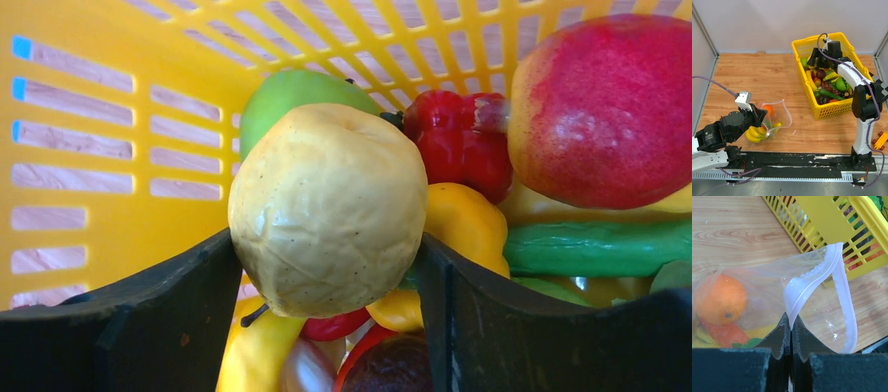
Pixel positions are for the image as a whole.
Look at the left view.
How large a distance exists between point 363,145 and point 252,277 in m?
0.058

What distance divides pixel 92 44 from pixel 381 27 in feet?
0.383

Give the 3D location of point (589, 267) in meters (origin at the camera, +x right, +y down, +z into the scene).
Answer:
(0.137, 0.041, 0.193)

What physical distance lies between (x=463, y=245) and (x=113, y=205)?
5.86 inches

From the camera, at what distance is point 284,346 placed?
165 mm

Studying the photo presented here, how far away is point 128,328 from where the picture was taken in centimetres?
6.9

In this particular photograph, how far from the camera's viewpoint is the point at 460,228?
146 mm

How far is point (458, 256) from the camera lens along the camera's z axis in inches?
4.27

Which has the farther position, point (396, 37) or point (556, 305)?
point (396, 37)

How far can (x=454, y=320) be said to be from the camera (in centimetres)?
9.3

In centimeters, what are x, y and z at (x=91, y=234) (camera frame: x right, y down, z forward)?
(-10.2, 1.7, 14.2)

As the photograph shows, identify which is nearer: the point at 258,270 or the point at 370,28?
the point at 258,270

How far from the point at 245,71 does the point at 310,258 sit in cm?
12.6

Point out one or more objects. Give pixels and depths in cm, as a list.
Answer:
- red pepper (457, 139): 16.4 cm
- red apple (604, 107): 10.9 cm
- green apple (281, 93): 16.9 cm
- basket (97, 163): 14.4 cm
- pale yellow apple-like fruit (326, 204): 10.0 cm

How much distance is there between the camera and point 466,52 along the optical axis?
6.33 inches

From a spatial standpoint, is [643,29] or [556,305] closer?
[556,305]

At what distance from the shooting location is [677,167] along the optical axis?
10.8 centimetres

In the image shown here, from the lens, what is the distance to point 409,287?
0.152 m
